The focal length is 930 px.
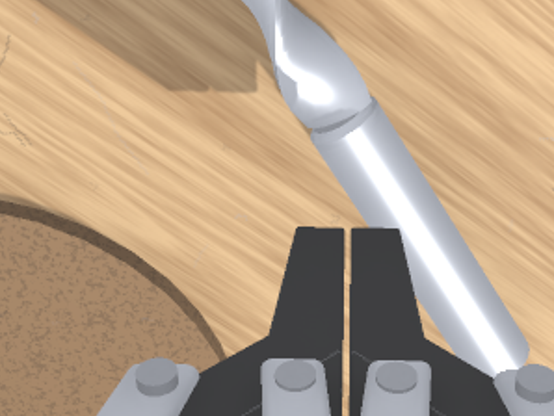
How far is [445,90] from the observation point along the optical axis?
0.153 metres

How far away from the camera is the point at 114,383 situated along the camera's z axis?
19.0 cm

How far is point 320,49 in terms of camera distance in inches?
5.69

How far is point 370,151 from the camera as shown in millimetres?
147

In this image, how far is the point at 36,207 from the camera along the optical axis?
0.173m
